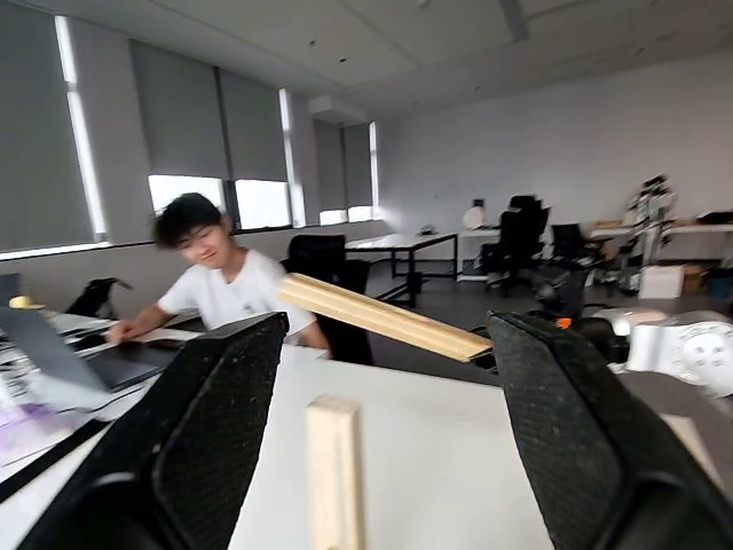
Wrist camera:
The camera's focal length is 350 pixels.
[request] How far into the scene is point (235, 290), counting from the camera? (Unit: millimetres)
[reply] 1114 millimetres from the camera.
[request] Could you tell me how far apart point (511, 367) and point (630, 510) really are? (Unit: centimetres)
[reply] Approximately 3.7 centimetres.
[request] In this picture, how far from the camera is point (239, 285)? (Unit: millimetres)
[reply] Looks like 1107 millimetres.
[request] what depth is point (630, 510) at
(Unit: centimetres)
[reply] 4.9 centimetres or so.
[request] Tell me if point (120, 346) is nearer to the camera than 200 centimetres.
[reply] Yes.
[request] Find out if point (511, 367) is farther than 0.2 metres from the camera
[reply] No.
